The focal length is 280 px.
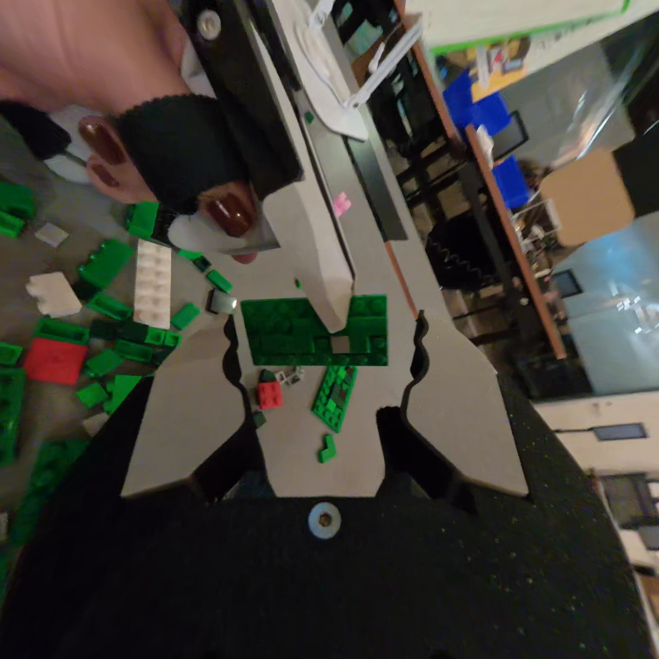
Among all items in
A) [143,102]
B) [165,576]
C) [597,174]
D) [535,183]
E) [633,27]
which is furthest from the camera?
[633,27]

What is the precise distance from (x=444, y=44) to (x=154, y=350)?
0.381 meters

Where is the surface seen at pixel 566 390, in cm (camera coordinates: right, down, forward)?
(279.8, 71.8, 325.9)

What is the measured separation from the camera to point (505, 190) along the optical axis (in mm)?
1440

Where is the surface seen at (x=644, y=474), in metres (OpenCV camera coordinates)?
(2.450, 1.129, 2.153)

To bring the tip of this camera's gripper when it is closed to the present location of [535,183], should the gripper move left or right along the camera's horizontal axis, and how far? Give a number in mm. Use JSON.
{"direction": "right", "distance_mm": 1097}

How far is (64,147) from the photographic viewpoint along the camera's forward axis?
10.9 centimetres

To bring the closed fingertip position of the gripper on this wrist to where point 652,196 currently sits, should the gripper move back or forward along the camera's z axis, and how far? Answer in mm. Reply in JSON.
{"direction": "forward", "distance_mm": 892}

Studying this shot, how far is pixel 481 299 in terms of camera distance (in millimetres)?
3658

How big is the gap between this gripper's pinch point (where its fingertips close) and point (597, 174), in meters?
1.595

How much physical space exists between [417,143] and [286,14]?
61.11 inches

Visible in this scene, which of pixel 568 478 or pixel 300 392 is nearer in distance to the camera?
pixel 568 478

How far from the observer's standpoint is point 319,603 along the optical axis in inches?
1.60

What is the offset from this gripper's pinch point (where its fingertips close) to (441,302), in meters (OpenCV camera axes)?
(0.215, -0.041, 0.382)

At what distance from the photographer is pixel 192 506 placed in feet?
0.201

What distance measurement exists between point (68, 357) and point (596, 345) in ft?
13.568

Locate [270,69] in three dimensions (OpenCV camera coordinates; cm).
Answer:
(-1.6, -7.2, 7.6)

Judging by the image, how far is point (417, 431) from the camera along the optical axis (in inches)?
2.73

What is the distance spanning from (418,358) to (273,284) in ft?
0.478

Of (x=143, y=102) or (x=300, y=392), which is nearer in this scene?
(x=143, y=102)

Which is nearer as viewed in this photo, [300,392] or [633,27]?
[300,392]

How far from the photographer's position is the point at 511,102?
2.900m

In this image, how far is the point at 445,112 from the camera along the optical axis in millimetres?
1318

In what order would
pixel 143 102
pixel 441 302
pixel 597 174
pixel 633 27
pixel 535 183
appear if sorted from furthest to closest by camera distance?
pixel 633 27 > pixel 535 183 > pixel 597 174 > pixel 441 302 > pixel 143 102

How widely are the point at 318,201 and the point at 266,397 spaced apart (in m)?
0.124

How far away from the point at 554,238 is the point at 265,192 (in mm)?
1859

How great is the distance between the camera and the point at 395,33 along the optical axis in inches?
58.55
